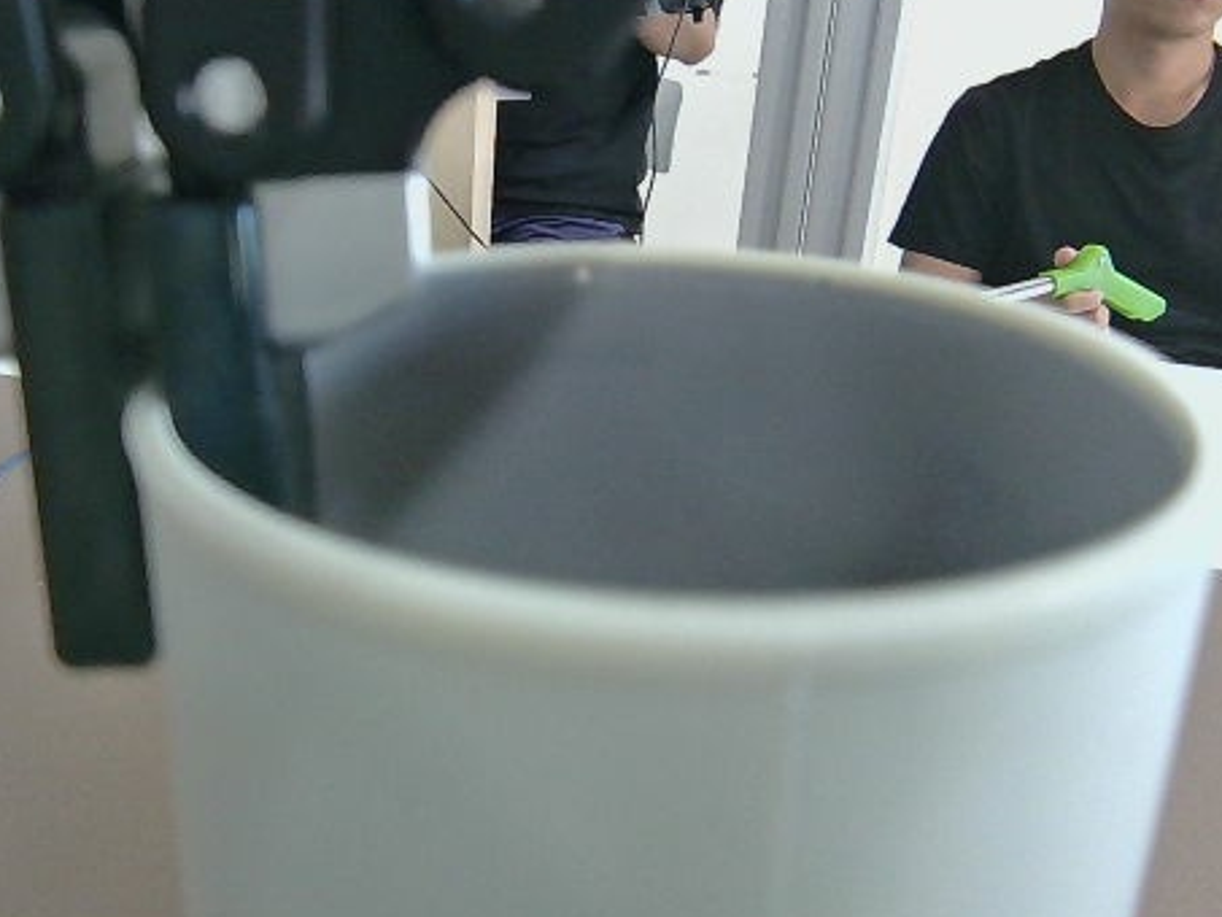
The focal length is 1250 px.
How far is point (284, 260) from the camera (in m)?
0.104
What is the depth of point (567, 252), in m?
0.155
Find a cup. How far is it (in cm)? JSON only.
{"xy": [726, 637], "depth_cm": 7.5}
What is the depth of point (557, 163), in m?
1.604
